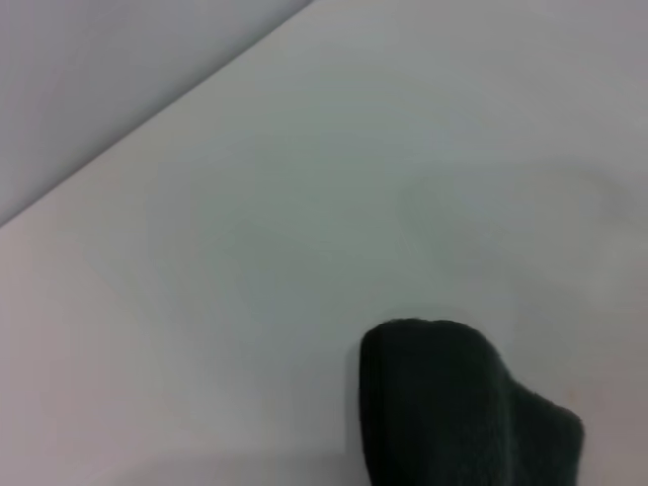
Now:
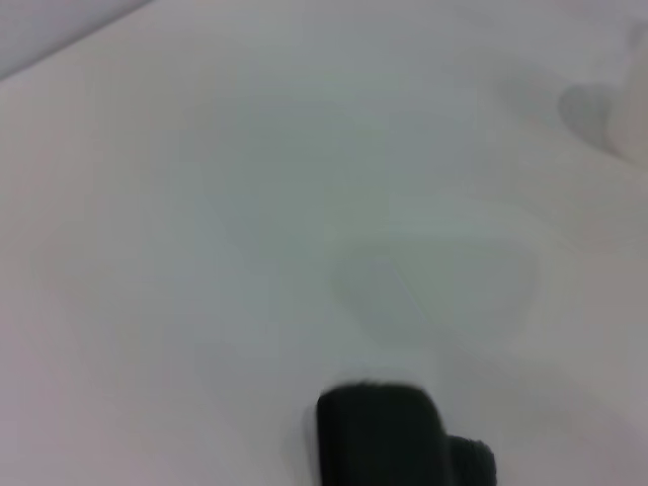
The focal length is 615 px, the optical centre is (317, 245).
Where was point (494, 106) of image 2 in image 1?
[638, 235]
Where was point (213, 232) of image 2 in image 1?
out of view
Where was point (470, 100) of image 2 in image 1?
[600, 226]
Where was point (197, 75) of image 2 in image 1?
[208, 207]
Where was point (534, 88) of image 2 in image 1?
out of view
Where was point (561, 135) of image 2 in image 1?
out of view
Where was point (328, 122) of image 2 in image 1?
[392, 279]
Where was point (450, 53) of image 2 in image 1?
[564, 140]
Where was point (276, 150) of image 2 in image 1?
[318, 338]
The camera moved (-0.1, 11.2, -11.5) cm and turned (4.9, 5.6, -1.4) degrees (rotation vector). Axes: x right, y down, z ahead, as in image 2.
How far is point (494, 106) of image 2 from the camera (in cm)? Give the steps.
In image 1: (638, 235)
Lens distortion: small
With the camera's turn undone = (638, 235) rotated by (-4.9, -5.6, 1.4) degrees = (565, 294)
Disparity in y = 294 - 106 = 188 px
Pixels from centre = 294 - 245 = 49 px
Depth = (focal length * move down - pixels from centre * move ahead) / disparity = (615 * 11.2 - 49 * (-11.5)) / 188 = (6888 - (-563.5)) / 188 = 7451.5 / 188 = 39.6 cm
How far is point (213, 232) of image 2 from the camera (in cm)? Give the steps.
In image 1: out of view, so can't triangulate
Estimated depth: about 31.1 cm
